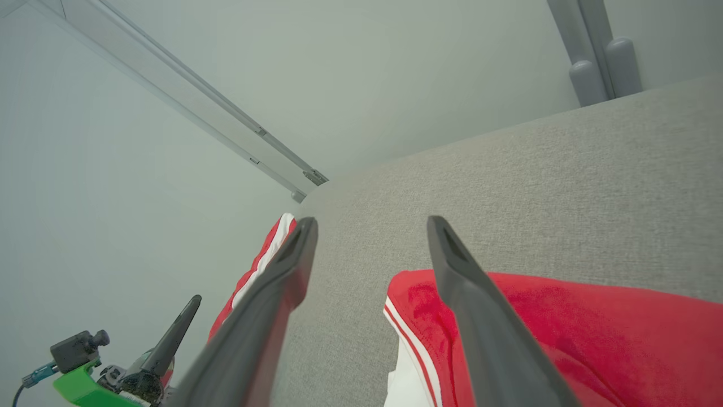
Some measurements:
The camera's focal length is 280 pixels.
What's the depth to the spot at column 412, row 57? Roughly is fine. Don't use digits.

Fifty-nine centimetres.

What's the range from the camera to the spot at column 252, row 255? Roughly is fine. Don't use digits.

One hundred one centimetres.

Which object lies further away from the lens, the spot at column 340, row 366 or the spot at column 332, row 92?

The spot at column 332, row 92.

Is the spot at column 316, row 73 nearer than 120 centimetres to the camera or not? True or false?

True.

